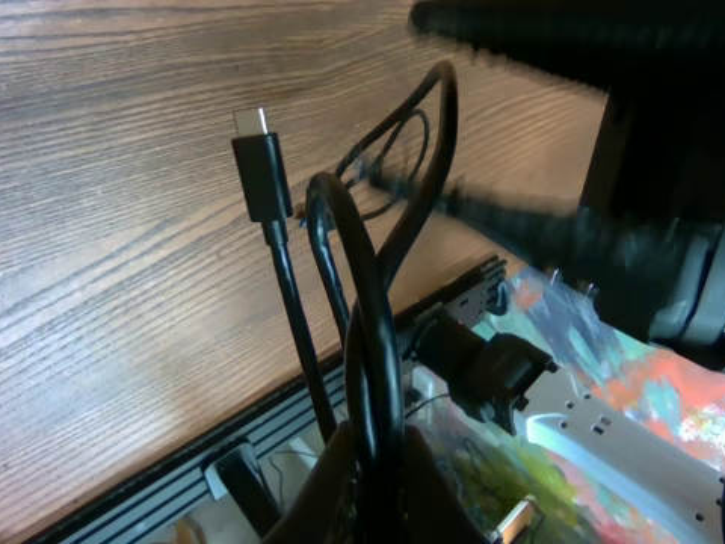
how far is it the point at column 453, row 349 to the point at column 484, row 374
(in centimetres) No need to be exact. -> The distance is about 5 centimetres.
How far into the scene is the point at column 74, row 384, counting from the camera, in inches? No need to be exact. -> Depth: 13 inches.
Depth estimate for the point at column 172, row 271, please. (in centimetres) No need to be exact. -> Roughly 35 centimetres.
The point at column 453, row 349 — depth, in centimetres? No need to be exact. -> Estimated at 50 centimetres.
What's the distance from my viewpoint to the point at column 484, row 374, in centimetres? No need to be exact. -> Looks like 46 centimetres.
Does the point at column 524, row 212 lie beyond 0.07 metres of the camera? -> Yes.
